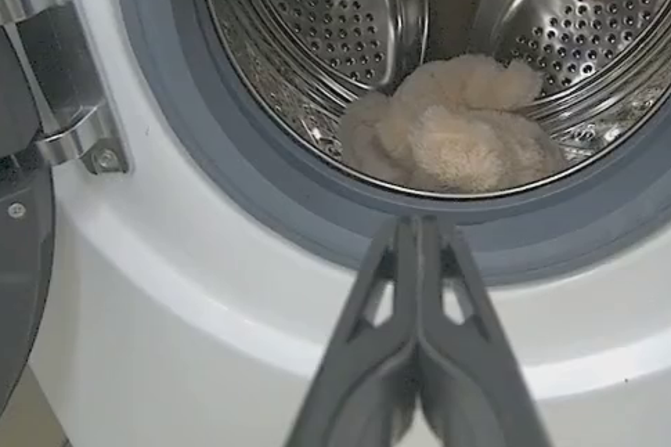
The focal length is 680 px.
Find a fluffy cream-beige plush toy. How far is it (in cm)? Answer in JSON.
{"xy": [440, 136], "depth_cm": 49.1}
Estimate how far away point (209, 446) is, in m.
0.491
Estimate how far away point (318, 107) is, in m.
0.510
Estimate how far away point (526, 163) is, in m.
0.500
